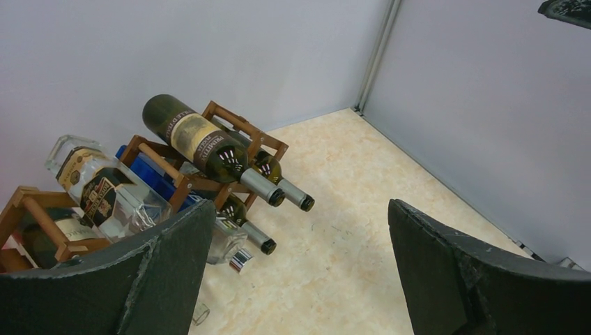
Less than 230 millimetres from the camera: is that where the surface at 219,217 is? Format: JSON
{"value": false}
How far is the surface at 404,37 from where the picture was taken (millimeters)? Format: JSON
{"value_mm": 895}
Please report the distance between the lens and the surface at 530,98. In millimeters, please. Format: JSON
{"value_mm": 685}
